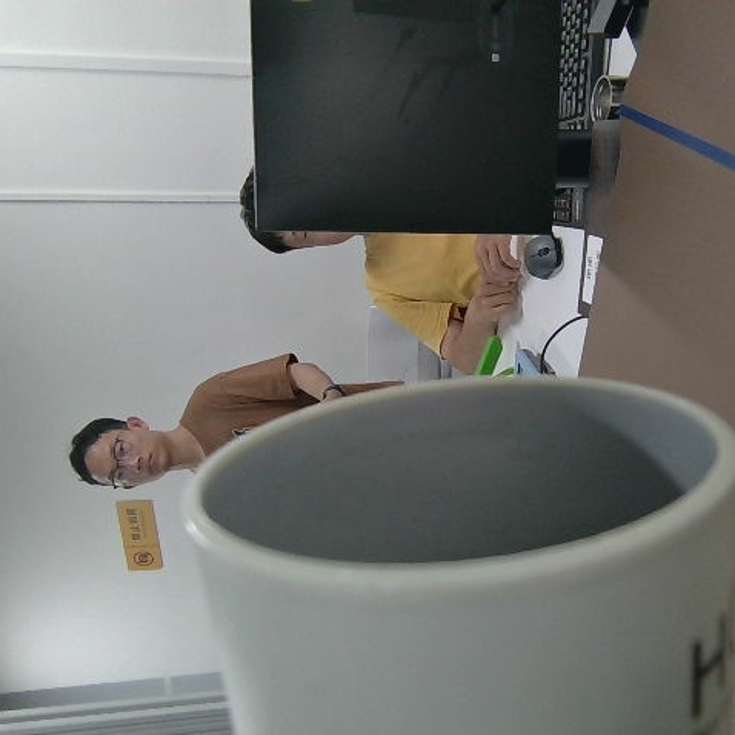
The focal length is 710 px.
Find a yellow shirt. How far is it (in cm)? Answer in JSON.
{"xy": [422, 276], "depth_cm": 158.1}
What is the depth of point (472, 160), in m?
0.743
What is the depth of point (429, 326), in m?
1.654
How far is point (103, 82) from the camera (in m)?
2.294
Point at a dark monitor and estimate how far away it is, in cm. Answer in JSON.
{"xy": [405, 114], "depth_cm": 71.9}
